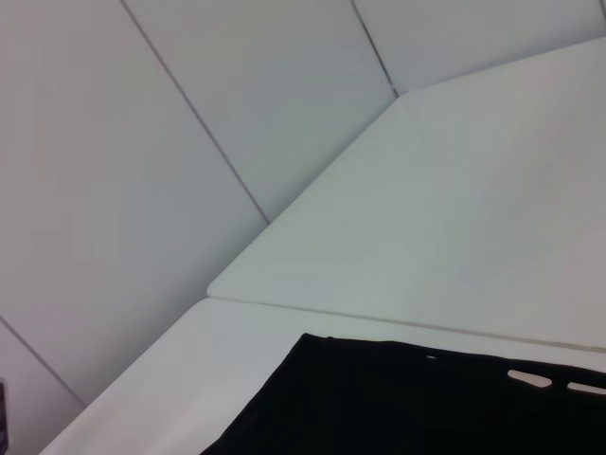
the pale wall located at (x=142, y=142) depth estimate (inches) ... 34.3
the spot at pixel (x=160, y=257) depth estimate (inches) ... 35.7
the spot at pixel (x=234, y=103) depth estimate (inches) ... 37.7
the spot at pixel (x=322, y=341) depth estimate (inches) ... 23.3
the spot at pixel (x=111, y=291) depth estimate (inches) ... 34.1
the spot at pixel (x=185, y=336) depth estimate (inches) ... 31.2
